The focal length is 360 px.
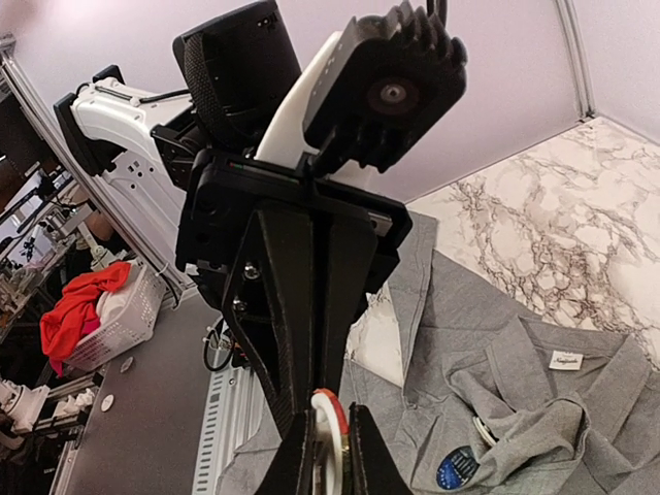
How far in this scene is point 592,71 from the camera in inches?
20.26

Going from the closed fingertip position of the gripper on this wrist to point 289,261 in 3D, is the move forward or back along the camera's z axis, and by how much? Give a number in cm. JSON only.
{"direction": "forward", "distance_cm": 2.6}

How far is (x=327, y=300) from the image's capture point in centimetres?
11.8

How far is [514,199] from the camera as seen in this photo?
1.632 feet

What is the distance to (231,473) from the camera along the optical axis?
361 mm

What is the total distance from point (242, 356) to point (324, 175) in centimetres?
43.4

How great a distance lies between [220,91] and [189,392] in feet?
1.65

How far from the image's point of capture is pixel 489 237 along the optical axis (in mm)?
469

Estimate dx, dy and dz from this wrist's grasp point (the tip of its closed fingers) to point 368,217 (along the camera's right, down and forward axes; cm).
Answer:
(1.8, -6.3, 5.1)

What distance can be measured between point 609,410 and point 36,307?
11.003 ft

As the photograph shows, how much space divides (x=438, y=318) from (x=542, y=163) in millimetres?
350

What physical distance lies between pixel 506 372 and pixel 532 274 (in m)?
0.15

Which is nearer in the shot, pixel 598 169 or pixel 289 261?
pixel 289 261

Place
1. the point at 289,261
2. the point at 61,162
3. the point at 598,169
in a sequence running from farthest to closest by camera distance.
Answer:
the point at 61,162 → the point at 598,169 → the point at 289,261

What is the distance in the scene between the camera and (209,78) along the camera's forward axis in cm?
16.8

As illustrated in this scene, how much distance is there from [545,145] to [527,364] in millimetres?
454

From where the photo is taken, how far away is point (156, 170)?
432 millimetres

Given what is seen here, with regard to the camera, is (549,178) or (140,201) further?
(549,178)

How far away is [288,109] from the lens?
0.13m

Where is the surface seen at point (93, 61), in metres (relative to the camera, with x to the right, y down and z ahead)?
(-0.426, -0.343, 0.509)

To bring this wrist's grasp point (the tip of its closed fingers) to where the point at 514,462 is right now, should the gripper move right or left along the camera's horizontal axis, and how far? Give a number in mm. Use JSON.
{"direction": "right", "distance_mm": 124}

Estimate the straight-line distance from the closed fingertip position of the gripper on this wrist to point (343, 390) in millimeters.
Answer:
320

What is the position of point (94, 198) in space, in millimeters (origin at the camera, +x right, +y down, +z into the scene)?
(-486, -100, 651)

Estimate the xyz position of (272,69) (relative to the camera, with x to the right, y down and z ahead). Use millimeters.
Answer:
(-25, -91, 169)

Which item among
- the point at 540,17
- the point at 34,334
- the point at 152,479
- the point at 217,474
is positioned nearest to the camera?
the point at 217,474

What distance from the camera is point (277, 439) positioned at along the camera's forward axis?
0.38 m

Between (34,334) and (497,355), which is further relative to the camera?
(34,334)
